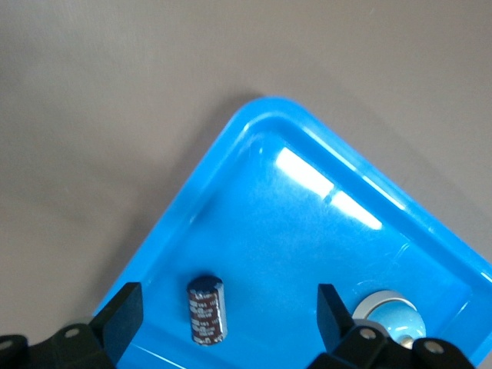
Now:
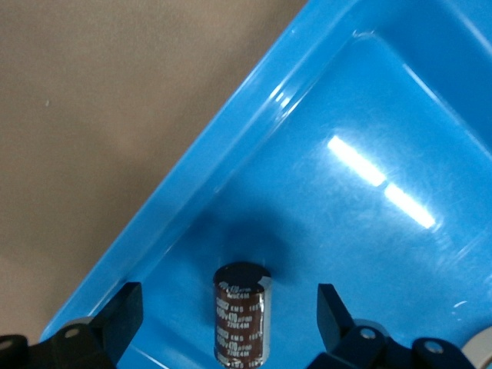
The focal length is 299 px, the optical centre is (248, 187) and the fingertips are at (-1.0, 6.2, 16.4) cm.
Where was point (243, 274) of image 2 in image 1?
[204, 282]
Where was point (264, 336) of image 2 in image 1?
[221, 320]
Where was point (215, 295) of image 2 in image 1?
[188, 299]
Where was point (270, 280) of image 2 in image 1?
[221, 285]
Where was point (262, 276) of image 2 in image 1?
[216, 282]
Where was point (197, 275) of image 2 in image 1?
[177, 288]
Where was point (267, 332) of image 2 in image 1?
[224, 318]
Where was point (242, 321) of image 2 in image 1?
[207, 312]
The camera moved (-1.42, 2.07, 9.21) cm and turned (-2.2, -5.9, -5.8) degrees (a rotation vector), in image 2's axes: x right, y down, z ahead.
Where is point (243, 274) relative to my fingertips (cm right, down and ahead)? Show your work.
In image 1: (204, 282)
Lens distortion: small
Corrected for the turn = (204, 282) rotated by (2.2, 5.9, 5.8) degrees = (227, 265)
Parallax in x = 227 - 243 = -16 px
Pixels from centre = 227 - 248 = -21 px
Depth = (focal length × move right - pixels from centre × move ahead) / parallax = (299 × (-1.42) - (-21) × 9.21) / (-16) = (-424.58 - (-193.41)) / (-16) = -231.17 / (-16) = 14.4 cm
Right of the camera = (x - centre x) × depth / focal length = (243 - 248) × 14.4 / 299 = -0.2 cm
Down from the camera = (y - centre y) × depth / focal length = (274 - 187) × 14.4 / 299 = 4.2 cm
Offset = (right, down, depth) - fingertips = (-0.2, 4.2, 14.4) - (-1.0, 6.2, 16.4) = (0.8, -2.0, -2.0) cm
Between the fingers? no
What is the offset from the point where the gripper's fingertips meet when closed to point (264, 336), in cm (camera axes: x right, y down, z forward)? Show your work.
In image 1: (221, 320)
Lens distortion: small
Corrected for the turn = (221, 320) rotated by (2.2, 5.9, 5.8) degrees = (240, 304)
Parallax in y = 304 - 336 = -32 px
Pixels from centre = 304 - 187 = 117 px
Depth = (focal length × move down - pixels from centre × move ahead) / parallax = (299 × 2.07 - 117 × 9.21) / (-32) = (618.93 - 1077.57) / (-32) = -458.64 / (-32) = 14.3 cm
Right of the camera = (x - centre x) × depth / focal length = (264 - 248) × 14.3 / 299 = 0.8 cm
Down from the camera = (y - centre y) × depth / focal length = (336 - 187) × 14.3 / 299 = 7.1 cm
Offset = (right, down, depth) - fingertips = (0.8, 7.1, 14.3) - (-1.0, 6.2, 16.4) = (1.8, 0.9, -2.1) cm
Between the fingers? yes
